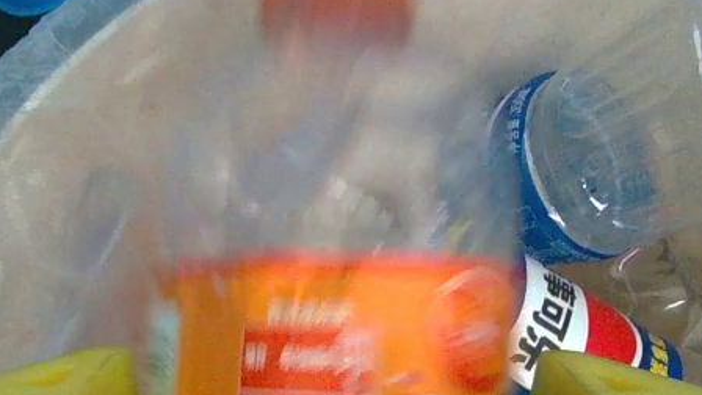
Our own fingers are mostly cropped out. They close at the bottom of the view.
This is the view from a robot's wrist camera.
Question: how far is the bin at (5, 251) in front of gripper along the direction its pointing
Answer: Still 1.2 in.

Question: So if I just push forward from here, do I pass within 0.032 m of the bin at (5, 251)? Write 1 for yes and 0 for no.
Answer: 0

